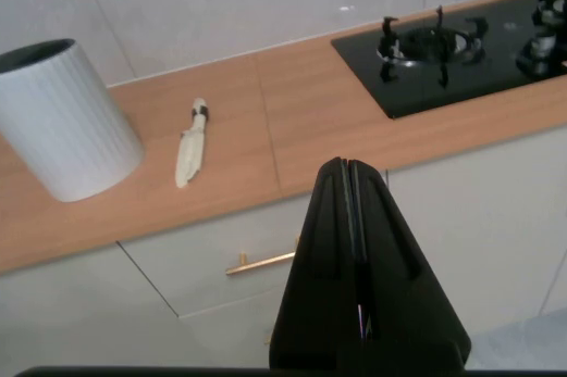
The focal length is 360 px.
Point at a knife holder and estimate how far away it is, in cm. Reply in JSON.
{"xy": [63, 123], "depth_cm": 45.4}
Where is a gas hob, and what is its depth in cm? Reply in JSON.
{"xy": [497, 46], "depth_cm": 66.5}
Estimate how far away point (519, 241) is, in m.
0.669
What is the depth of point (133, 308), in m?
0.553
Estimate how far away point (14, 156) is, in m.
0.654
